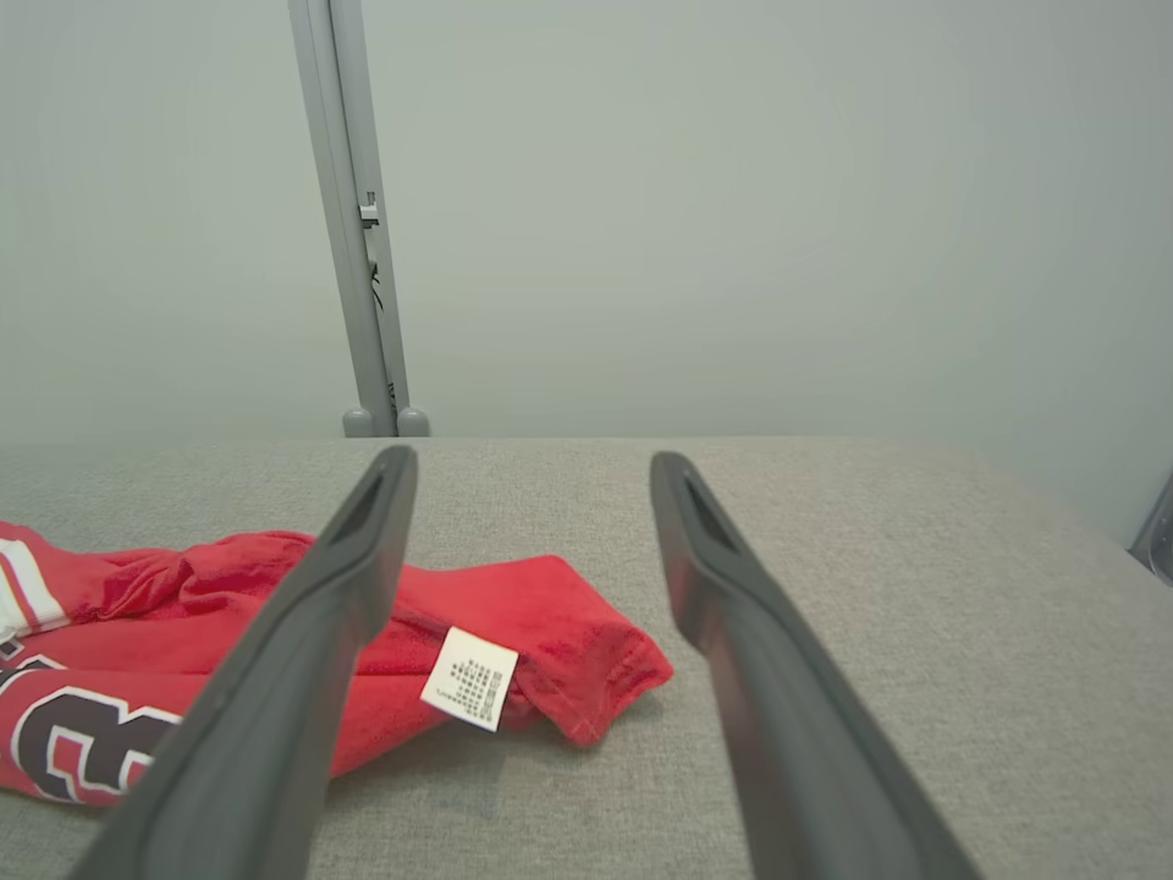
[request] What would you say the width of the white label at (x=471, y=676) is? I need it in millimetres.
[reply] about 25 millimetres
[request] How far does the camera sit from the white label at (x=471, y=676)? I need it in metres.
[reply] about 0.197 metres
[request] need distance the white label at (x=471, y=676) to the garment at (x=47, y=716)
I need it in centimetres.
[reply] about 13.9 centimetres
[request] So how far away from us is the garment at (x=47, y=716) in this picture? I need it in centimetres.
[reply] about 18.8 centimetres
